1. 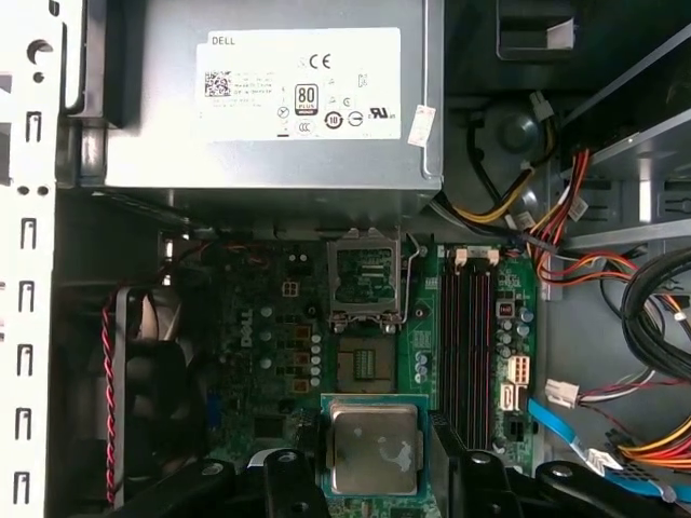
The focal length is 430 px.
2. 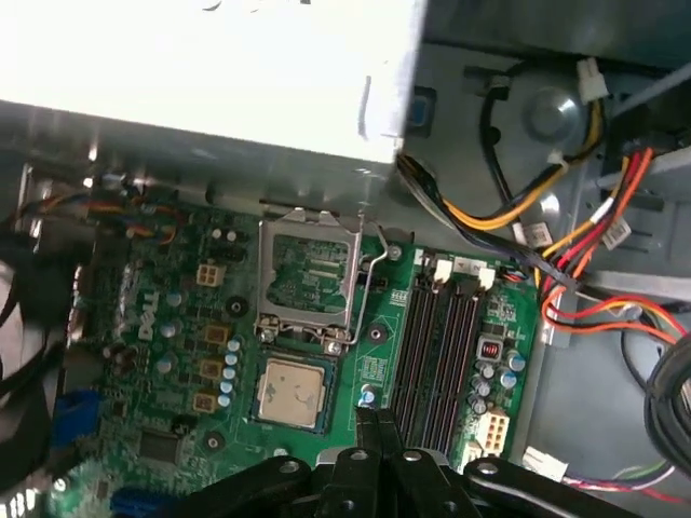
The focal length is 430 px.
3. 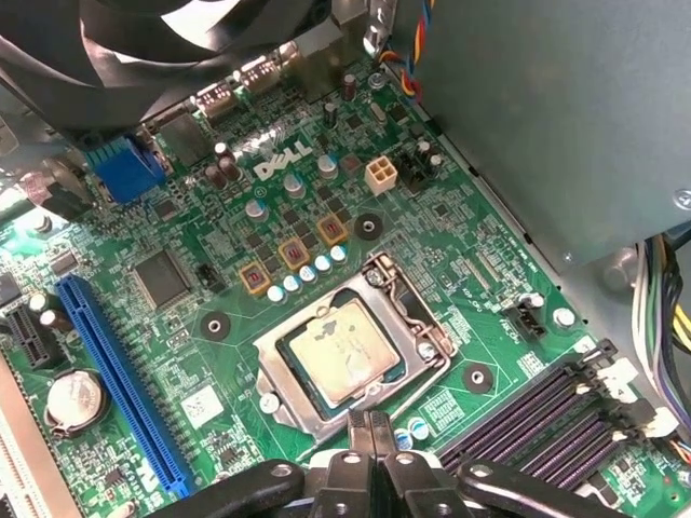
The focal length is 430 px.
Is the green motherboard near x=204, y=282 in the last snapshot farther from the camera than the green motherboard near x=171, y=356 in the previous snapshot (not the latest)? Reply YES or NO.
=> NO
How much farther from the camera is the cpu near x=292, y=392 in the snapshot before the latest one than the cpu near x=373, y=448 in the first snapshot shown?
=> 6.8 cm
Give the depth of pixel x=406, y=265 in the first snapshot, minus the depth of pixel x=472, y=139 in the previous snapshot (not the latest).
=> 6.2 cm
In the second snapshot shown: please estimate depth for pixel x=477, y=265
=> 21.8 cm
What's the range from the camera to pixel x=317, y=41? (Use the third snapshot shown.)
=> 16.7 cm
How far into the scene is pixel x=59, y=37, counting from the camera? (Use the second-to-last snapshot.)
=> 8.2 cm
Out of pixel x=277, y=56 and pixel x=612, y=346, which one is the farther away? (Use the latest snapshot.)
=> pixel x=277, y=56
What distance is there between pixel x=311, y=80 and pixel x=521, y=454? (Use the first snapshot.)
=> 27.4 cm
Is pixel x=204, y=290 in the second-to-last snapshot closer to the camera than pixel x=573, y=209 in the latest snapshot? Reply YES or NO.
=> NO
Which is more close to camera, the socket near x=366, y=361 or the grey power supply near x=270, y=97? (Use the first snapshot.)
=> the grey power supply
